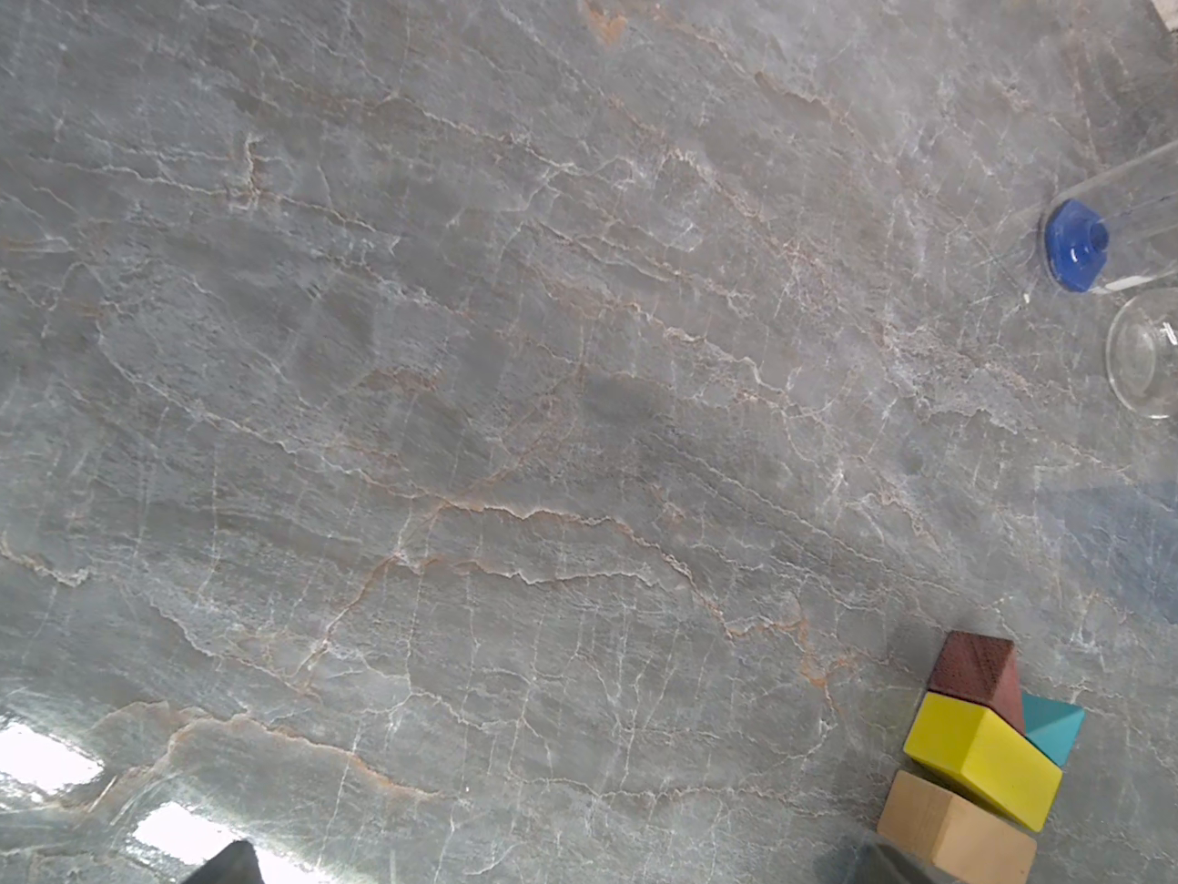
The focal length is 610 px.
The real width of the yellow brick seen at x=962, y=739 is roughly 3.1 cm.
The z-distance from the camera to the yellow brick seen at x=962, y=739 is 26.1 cm.
